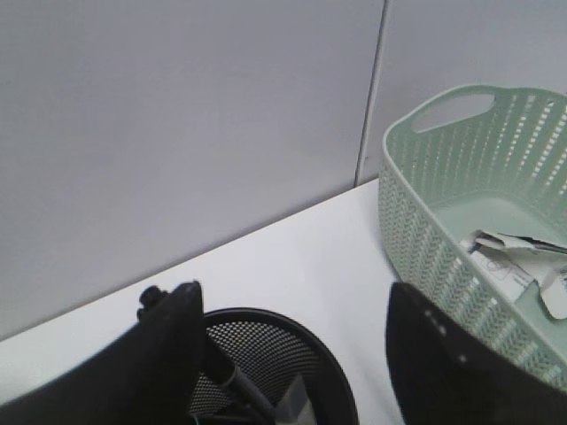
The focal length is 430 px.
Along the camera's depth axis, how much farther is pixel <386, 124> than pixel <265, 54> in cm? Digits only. 9.4
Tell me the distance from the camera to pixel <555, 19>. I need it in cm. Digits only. 35.5
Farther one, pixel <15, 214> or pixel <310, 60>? pixel <310, 60>
